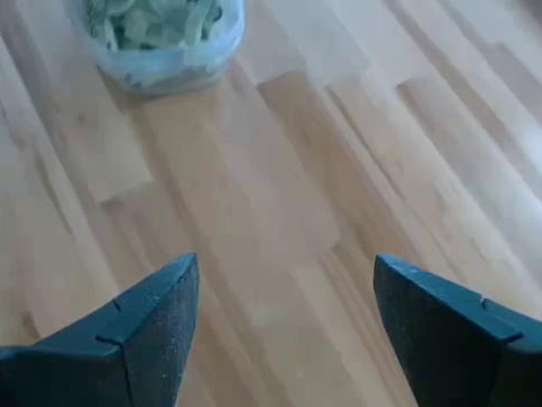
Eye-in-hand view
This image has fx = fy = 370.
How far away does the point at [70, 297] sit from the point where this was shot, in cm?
Roughly 18.9 centimeters.
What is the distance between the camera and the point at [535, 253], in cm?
Roughly 24.4 centimeters.
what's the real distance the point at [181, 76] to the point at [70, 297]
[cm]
Roughly 14.5 centimeters.
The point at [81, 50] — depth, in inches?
Roughly 9.3 inches.
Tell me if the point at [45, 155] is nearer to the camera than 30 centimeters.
Yes.
